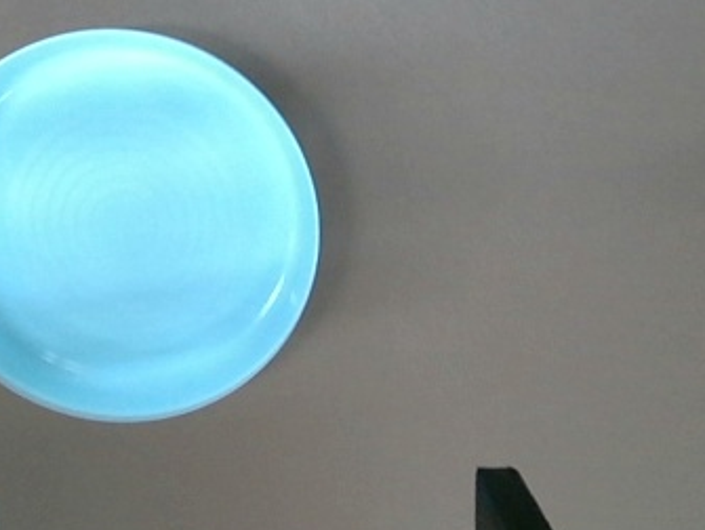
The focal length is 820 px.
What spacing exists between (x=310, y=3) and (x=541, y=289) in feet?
0.579

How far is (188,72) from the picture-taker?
1.171 ft

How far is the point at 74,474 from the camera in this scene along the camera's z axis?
417 mm

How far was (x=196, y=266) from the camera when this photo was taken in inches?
15.27

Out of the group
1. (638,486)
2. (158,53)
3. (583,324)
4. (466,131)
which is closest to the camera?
(158,53)

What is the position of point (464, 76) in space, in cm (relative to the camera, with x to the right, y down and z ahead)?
(5.0, -8.7, 37.1)

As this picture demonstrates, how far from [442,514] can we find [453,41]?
0.242 metres

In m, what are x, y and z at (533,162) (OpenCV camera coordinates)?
(0.084, -0.049, 0.387)

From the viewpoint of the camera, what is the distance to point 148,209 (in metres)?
0.377

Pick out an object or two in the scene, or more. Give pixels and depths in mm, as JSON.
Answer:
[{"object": "plate", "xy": [118, 223], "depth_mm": 379}]

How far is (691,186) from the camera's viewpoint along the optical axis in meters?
0.397

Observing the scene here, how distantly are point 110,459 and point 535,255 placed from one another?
0.236 m

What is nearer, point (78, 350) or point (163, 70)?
point (163, 70)

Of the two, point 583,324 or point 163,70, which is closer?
point 163,70

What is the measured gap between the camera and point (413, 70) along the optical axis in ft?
1.208

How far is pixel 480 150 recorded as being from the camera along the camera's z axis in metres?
0.383

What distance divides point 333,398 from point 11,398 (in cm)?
16.1

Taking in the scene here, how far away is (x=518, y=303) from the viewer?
40.8 centimetres
